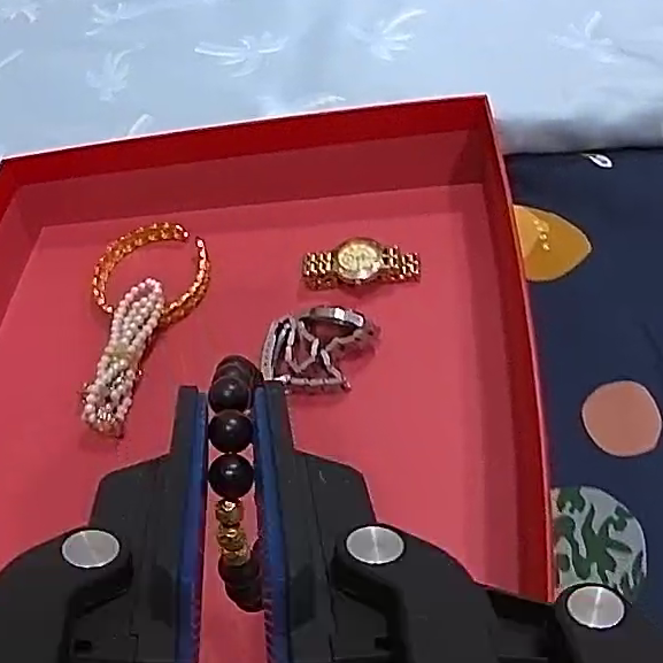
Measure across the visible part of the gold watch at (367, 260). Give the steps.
Actual size ~ 4.8 cm
Edge pixels: (303, 268), (416, 255)
Apparent size = sqrt((416 - 303)**2 + (268 - 255)**2) = 114 px
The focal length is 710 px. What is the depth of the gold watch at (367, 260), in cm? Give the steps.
Distance = focal length * actual size / apparent size = 710 * 4.8 / 114 = 29.9 cm
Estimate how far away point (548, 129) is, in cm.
29.7
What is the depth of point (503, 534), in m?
0.206
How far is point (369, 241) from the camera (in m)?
0.297
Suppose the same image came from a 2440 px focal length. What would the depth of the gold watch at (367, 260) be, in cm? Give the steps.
Distance = focal length * actual size / apparent size = 2440 * 4.8 / 114 = 102.7 cm
